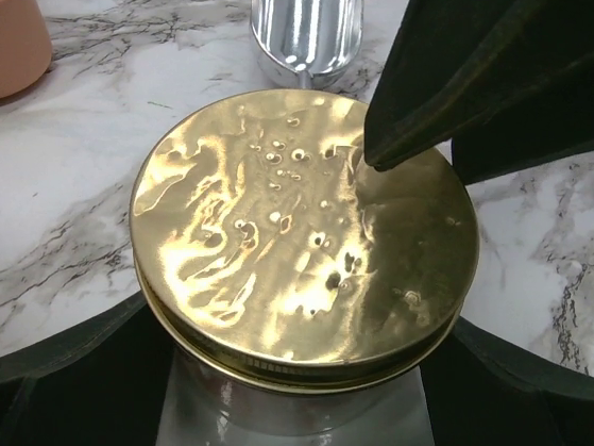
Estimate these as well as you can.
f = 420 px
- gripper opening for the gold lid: 3.0 inches
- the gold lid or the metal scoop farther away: The metal scoop
